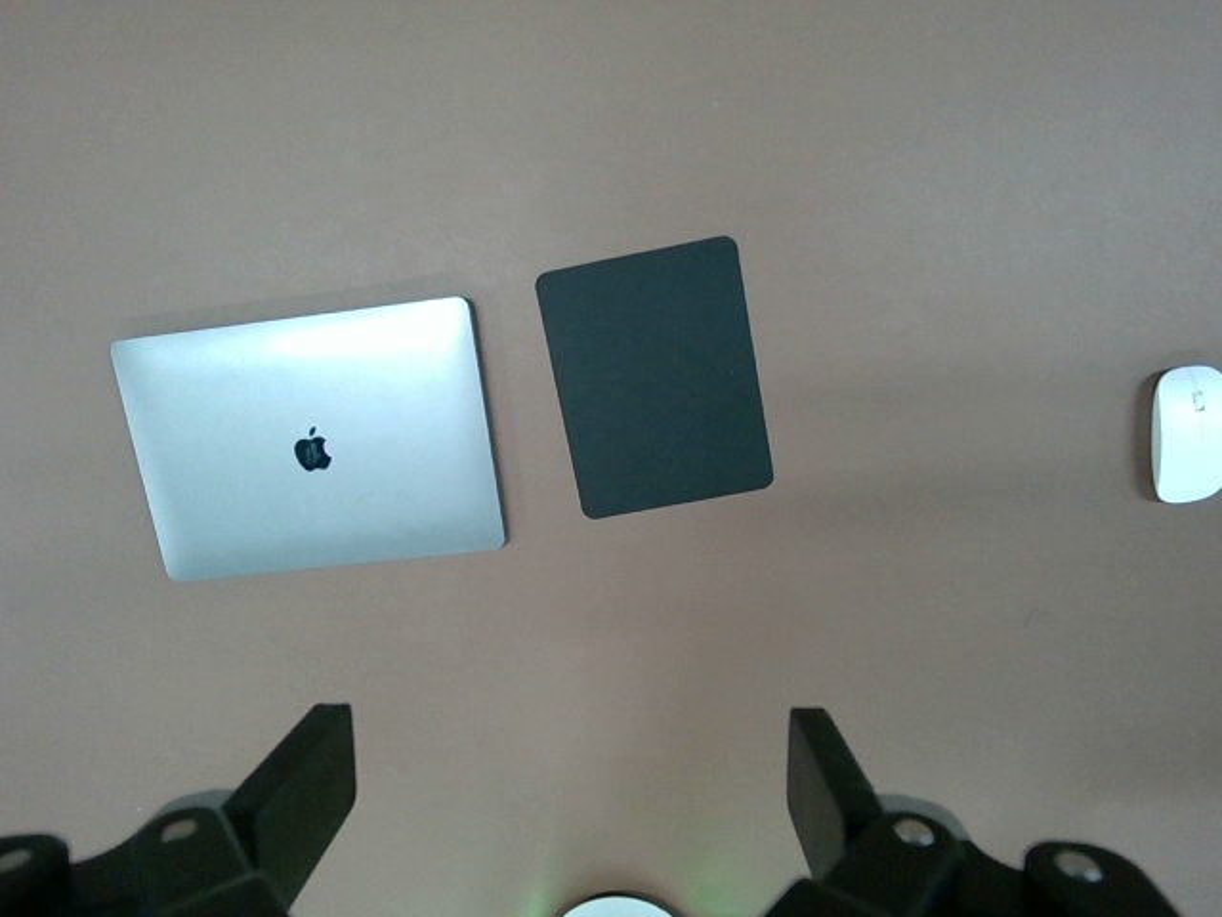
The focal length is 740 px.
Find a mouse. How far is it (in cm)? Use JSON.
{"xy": [1186, 438], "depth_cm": 58.8}
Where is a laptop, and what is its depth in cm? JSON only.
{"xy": [319, 440], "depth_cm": 62.1}
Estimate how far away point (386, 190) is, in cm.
58.8
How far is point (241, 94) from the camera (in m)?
0.577
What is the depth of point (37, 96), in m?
0.581
